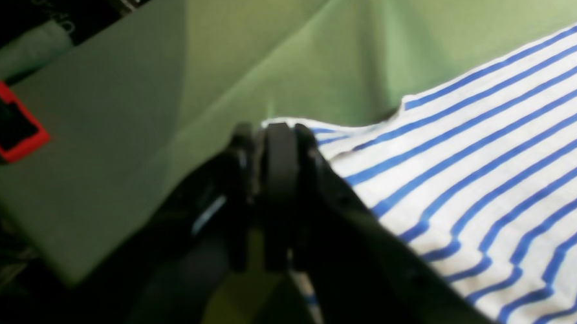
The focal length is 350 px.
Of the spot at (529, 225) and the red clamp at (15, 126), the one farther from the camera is the spot at (529, 225).
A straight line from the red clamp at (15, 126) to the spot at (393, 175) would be 251 mm long.
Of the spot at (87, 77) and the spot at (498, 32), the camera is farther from the spot at (498, 32).
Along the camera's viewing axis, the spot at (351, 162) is 247 mm out.
